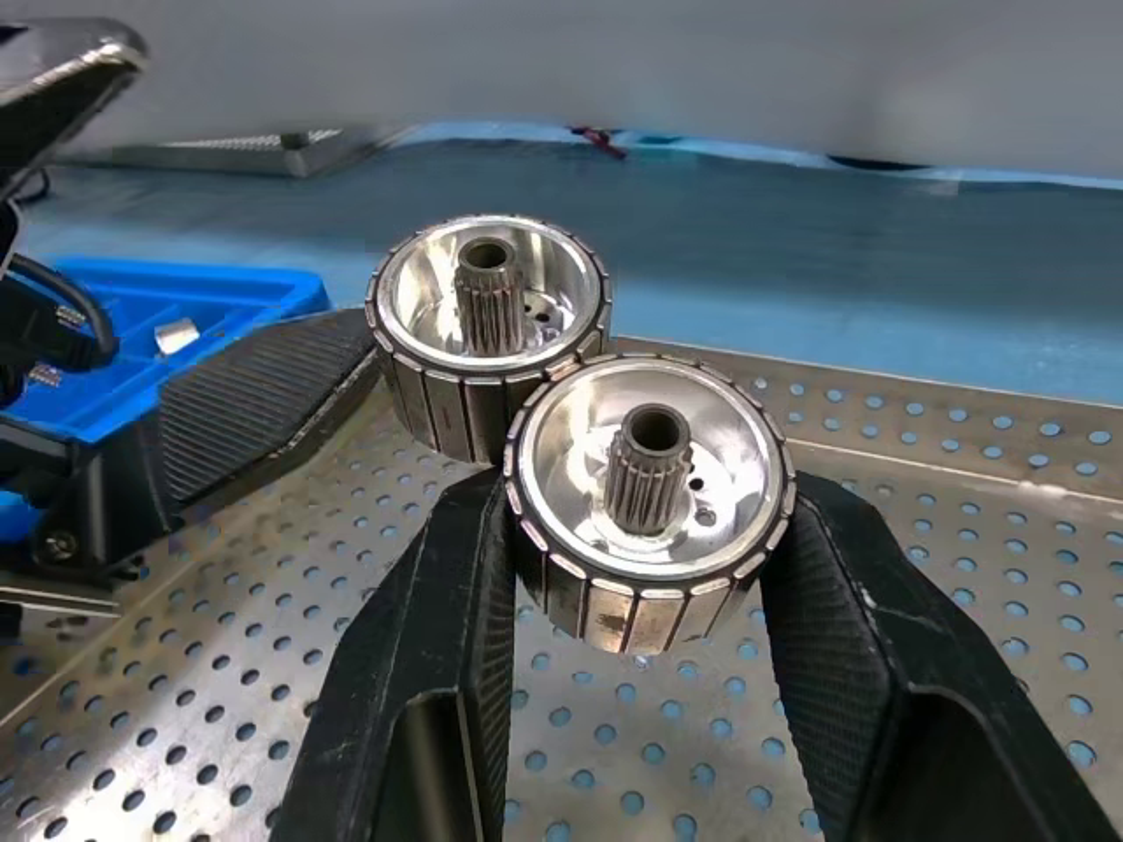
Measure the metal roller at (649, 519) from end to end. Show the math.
True span ≈ 3.8 cm
Opposite edges: (649, 356), (649, 653)
Apparent span = 653 - 356 = 297 px
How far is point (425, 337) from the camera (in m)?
0.10
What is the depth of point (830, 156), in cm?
58.4
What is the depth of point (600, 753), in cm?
19.8
